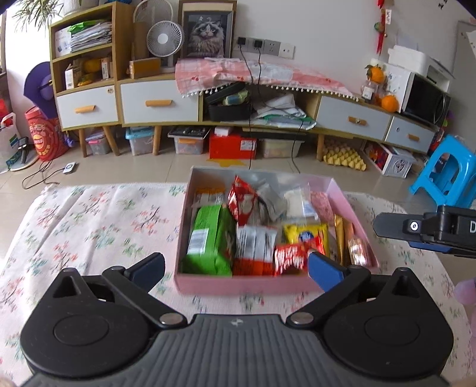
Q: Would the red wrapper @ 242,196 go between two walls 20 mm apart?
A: no
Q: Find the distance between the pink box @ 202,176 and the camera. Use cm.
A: 35.6
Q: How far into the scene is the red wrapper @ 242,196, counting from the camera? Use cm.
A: 25.5
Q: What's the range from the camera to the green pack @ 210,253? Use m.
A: 0.226
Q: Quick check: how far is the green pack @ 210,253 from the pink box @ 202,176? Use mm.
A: 163
